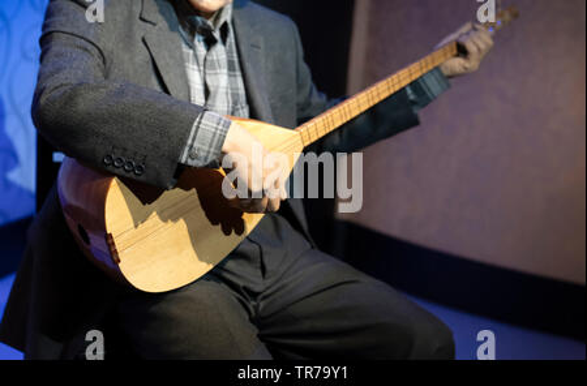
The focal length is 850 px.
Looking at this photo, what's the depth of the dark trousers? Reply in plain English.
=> Maybe 4.9 feet.
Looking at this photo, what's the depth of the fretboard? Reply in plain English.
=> Maybe 5.3 feet.
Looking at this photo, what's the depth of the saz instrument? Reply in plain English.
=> Maybe 4.6 feet.
